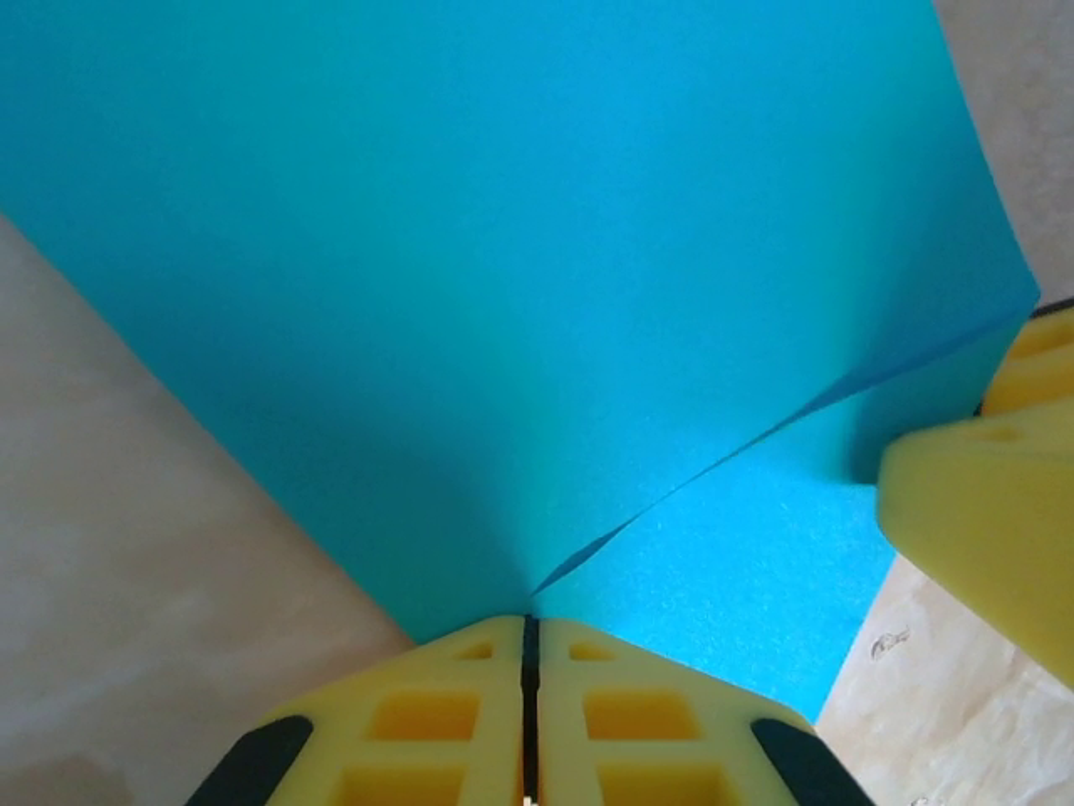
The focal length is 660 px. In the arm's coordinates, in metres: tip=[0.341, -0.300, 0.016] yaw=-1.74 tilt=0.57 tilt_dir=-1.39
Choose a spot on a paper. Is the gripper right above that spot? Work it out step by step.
Paper: at (479, 267)
Where the gripper would land: (526, 645)
Error right in the picture ≈ -0.007 m
Error up in the picture ≈ 0.054 m
Picture right, in the arm's axes = (cos(yaw), sin(yaw)) = (cos(-1.74), sin(-1.74)) = (-0.168, -0.986)
Picture up, in the arm's axes = (-sin(yaw), cos(yaw)) = (0.986, -0.168)
Move = error right · picture right + error up · picture up = -0.007 · (-0.168, -0.986) + 0.054 · (0.986, -0.168) = (0.054, -0.002) m
Goal = tip + move = (0.341, -0.300) + (0.054, -0.002) = (0.395, -0.302) m
Length of the move = √(0.054² + (-0.002)²) = 0.054 m
Lined up (within 0.02 m)? 0.054 ≥ 0.02, so no
